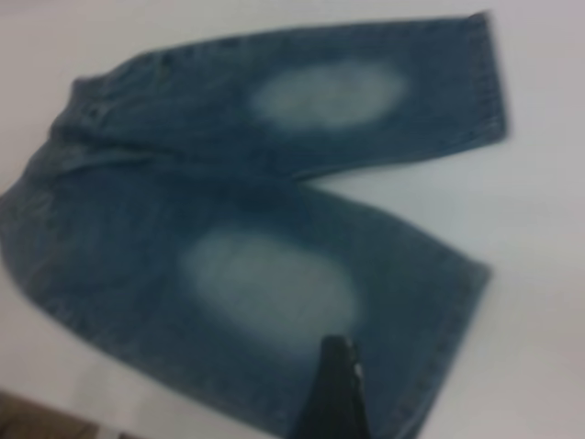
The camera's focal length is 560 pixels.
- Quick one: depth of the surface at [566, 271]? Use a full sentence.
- The surface at [566, 271] sits 420 mm from the camera.
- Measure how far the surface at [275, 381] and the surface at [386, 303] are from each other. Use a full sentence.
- The distance from the surface at [275, 381] to the surface at [386, 303] is 106 mm.
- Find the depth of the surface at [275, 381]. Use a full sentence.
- The depth of the surface at [275, 381] is 436 mm.
